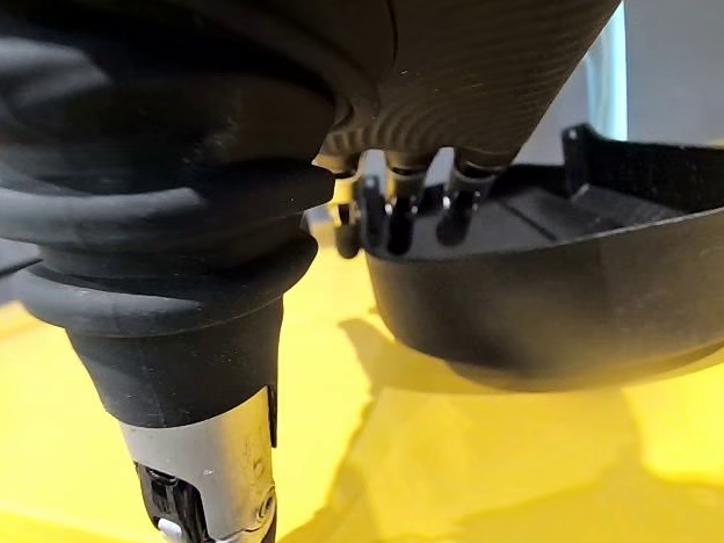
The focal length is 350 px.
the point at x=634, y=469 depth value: 0.135 metres
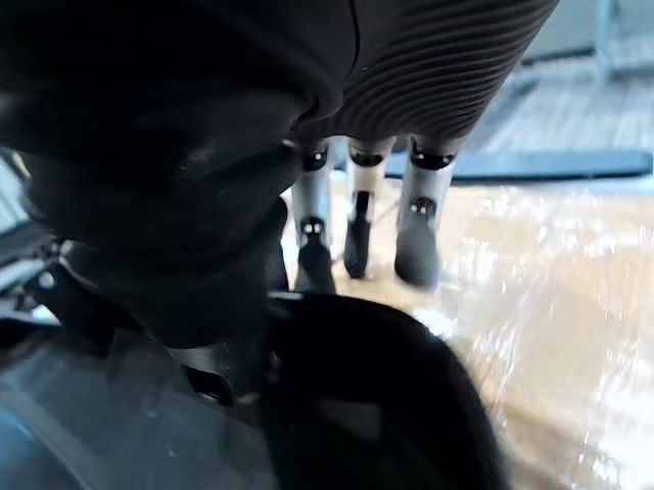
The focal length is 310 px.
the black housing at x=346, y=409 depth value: 0.144 metres
